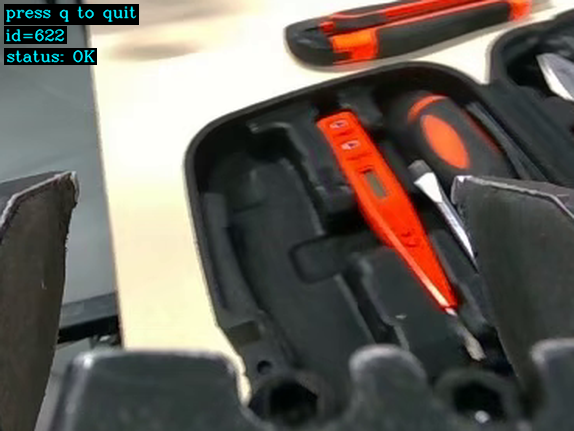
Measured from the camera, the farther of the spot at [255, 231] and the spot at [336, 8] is the spot at [336, 8].
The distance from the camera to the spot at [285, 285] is 247 mm.
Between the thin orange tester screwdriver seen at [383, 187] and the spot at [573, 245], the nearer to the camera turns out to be the spot at [573, 245].
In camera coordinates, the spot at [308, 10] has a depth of 374 mm.
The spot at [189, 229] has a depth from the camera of 273 mm.
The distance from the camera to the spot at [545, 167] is 253 mm.
